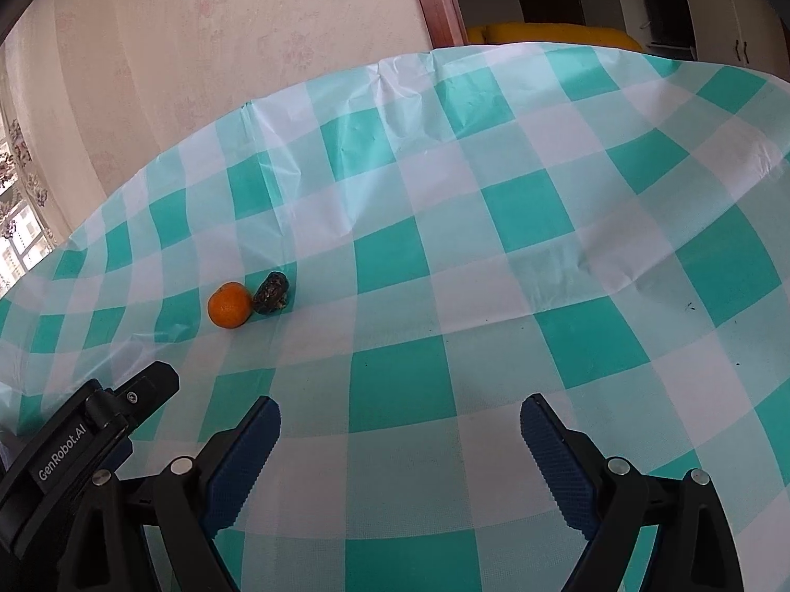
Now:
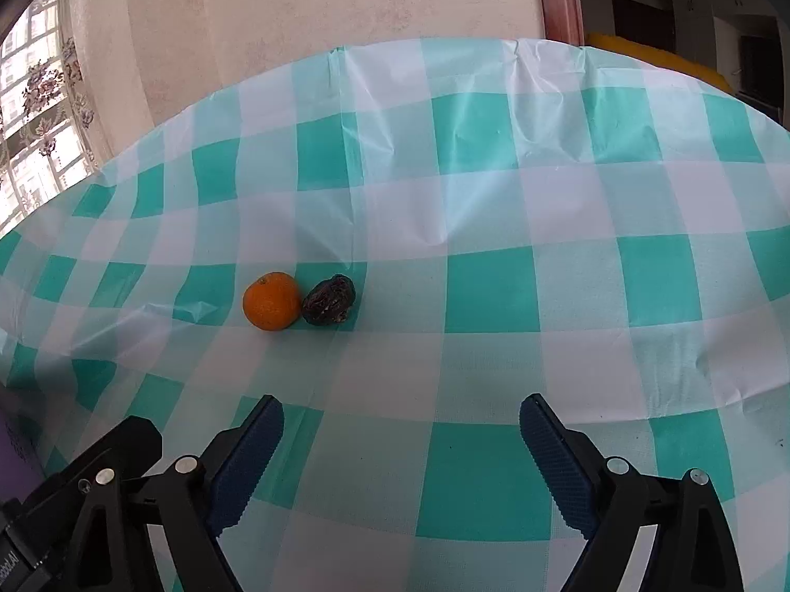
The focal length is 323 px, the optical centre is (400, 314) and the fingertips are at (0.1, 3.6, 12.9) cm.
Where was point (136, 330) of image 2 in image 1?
[127, 357]
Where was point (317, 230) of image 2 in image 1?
[256, 246]
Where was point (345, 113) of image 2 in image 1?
[259, 153]
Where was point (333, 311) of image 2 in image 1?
[273, 298]
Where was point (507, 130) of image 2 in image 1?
[381, 134]
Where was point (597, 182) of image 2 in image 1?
[460, 152]
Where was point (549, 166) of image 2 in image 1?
[419, 152]
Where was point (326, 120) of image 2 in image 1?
[247, 161]
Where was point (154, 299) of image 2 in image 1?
[138, 330]
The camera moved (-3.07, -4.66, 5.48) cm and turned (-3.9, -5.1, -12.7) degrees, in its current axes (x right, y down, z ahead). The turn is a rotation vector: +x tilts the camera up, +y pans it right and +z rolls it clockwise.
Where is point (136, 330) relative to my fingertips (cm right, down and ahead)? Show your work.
Same point in image 1: (127, 357)
Lens distortion: too large to triangulate
Depth ~ 21.5 cm
Right of the camera ~ -23.4 cm
Down from the camera ~ 1.4 cm
Offset = (right, down, depth) - fingertips = (-23.4, 1.4, 21.5) - (0.1, 3.6, 12.9) = (-23.5, -2.2, 8.6) cm
Between the fingers? no
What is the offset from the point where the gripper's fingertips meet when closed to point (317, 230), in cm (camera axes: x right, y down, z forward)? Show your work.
Same point in image 1: (256, 246)
Lens distortion: too large to triangulate
Depth ~ 23.4 cm
Right of the camera ~ -6.3 cm
Down from the camera ~ -6.4 cm
Offset = (right, down, depth) - fingertips = (-6.3, -6.4, 23.4) - (0.1, 3.6, 12.9) = (-6.4, -10.0, 10.5) cm
Between the fingers? no
